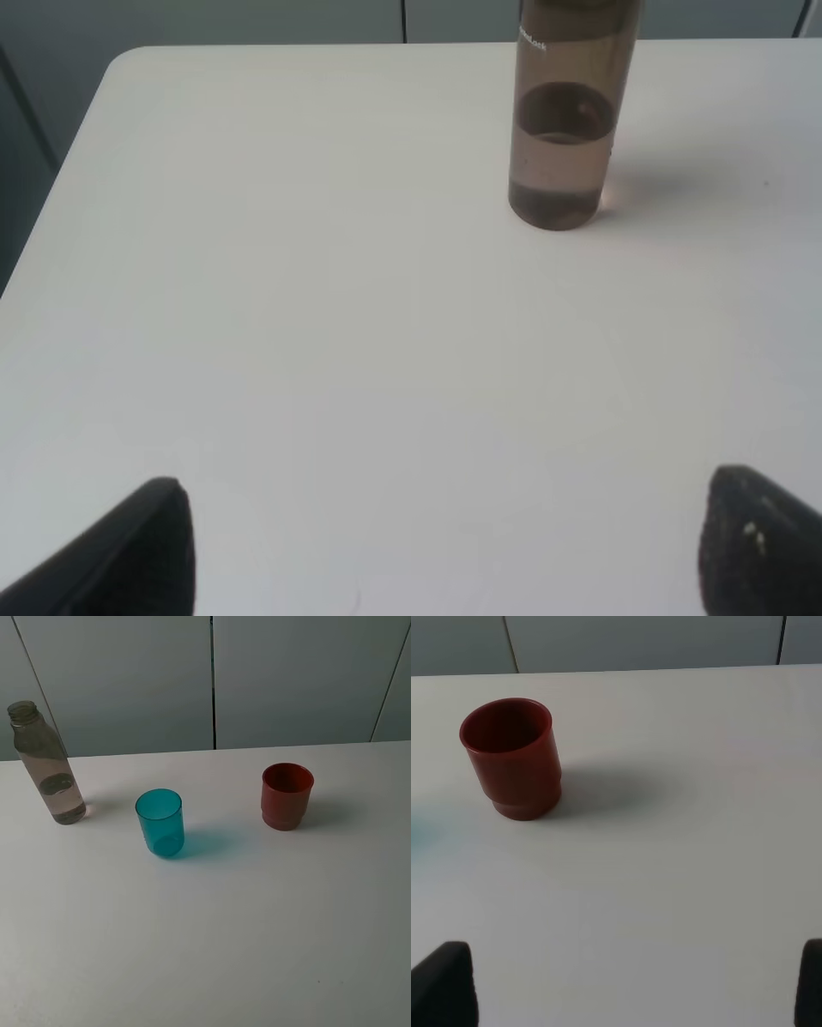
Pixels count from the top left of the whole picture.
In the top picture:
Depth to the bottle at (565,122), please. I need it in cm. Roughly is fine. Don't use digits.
Forty-three centimetres.

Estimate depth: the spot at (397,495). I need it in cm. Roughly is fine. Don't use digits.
Thirty-eight centimetres.

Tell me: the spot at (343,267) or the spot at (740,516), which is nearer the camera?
The spot at (740,516).

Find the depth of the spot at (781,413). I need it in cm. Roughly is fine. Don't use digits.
Forty-one centimetres.

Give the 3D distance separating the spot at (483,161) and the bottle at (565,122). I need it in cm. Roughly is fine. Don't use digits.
Eleven centimetres.

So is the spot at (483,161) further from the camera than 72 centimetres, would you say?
No.

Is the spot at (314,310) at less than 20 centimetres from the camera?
No.

